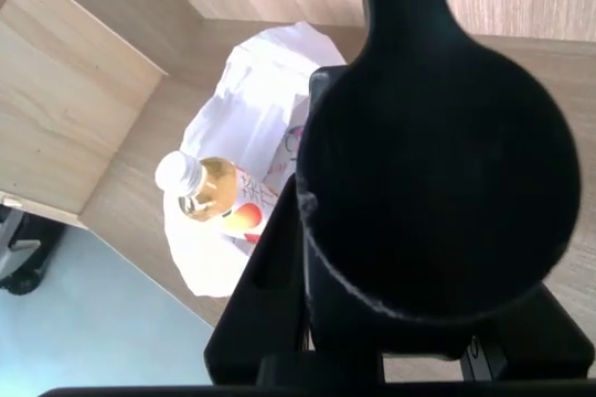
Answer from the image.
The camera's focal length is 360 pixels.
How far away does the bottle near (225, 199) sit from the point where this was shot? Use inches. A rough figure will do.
Looks like 14in.
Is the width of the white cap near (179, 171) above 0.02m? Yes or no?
Yes
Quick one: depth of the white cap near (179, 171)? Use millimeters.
I'd estimate 328mm.
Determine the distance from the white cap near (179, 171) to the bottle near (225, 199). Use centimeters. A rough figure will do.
The distance is about 5cm.
